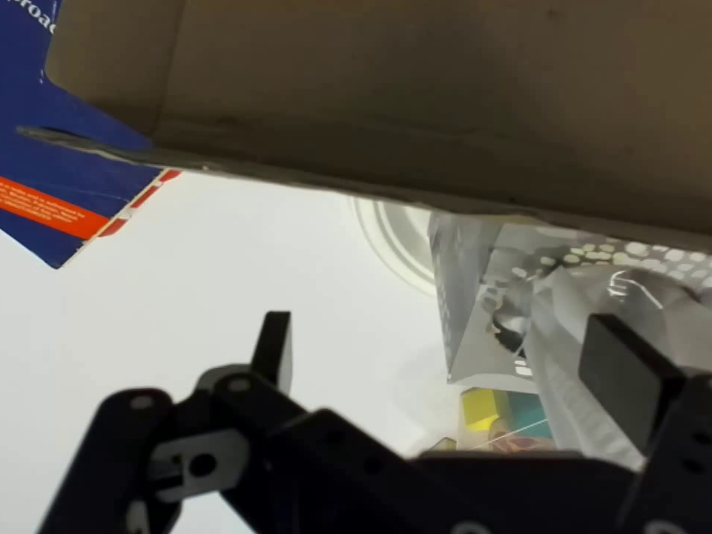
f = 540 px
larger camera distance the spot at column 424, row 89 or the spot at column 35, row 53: the spot at column 35, row 53
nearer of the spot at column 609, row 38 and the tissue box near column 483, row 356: the spot at column 609, row 38
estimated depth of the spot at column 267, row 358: 129 mm
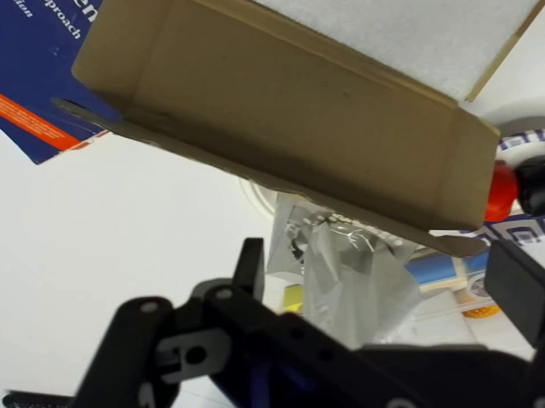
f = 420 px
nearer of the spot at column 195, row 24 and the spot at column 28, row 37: the spot at column 195, row 24
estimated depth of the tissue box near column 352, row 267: 326 mm
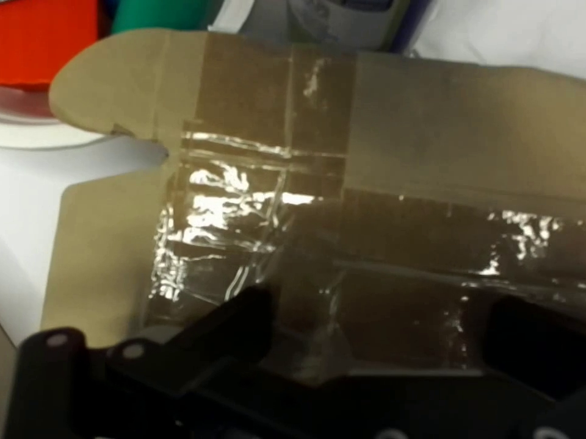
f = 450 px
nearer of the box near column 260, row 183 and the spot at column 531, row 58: the box near column 260, row 183
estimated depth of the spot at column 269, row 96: 146 mm
